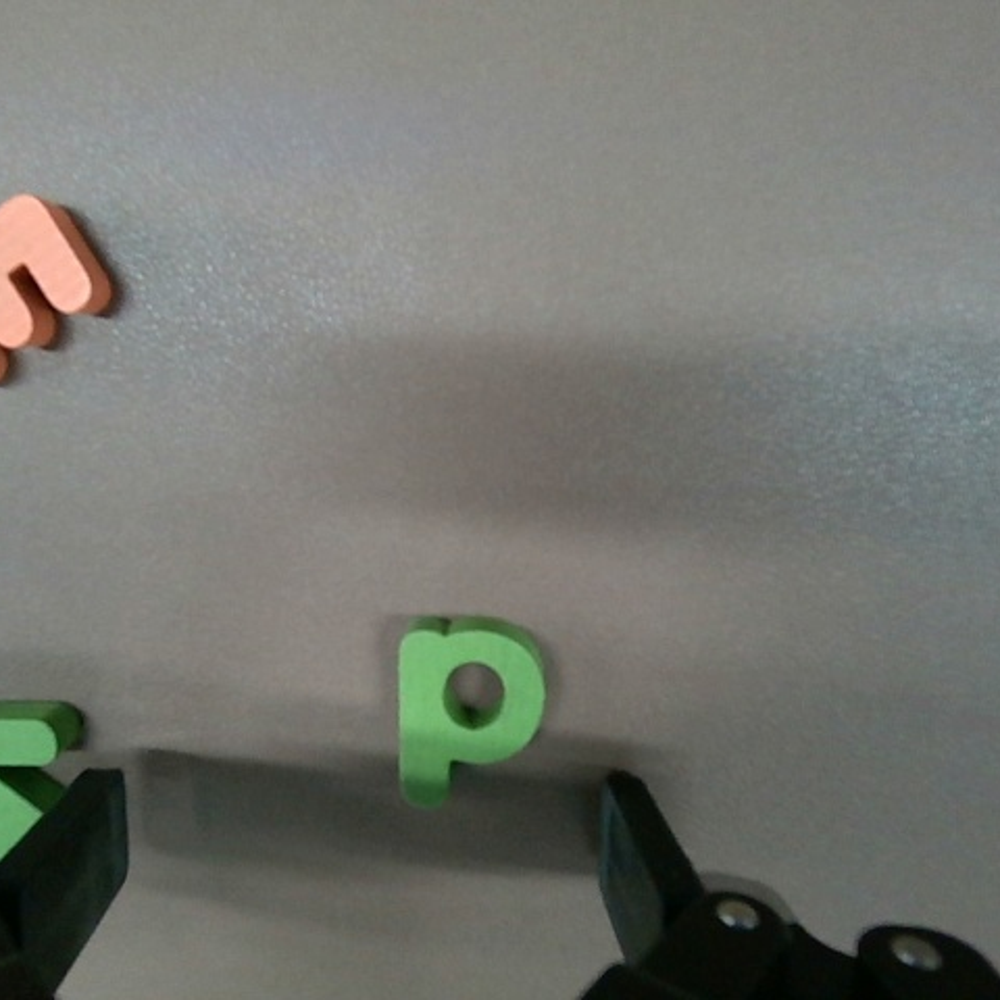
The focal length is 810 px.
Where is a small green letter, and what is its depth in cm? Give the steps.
Position in the image: (442, 734)
Endpoints: (401, 714), (543, 711)
Apparent span = sqrt((543 - 401)^2 + (714 - 711)^2) = 142 px
Real span ≈ 2.4 cm
Distance from the camera = focal length * real span / apparent span = 810 * 2.4 / 142 = 13.7 cm
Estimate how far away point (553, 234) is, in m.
0.13
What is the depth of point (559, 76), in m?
0.12
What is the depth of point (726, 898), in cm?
10.6
